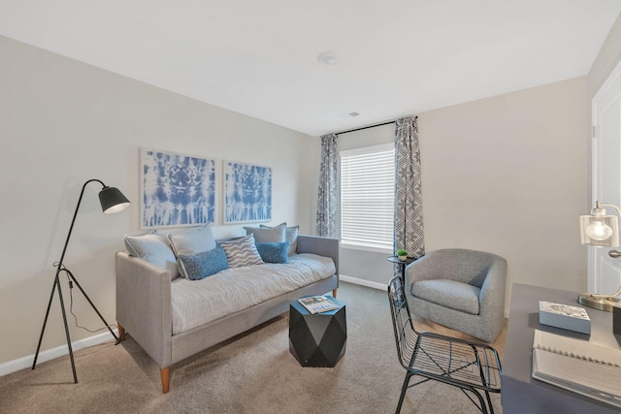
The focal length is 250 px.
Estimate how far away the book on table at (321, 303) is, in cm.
221.1
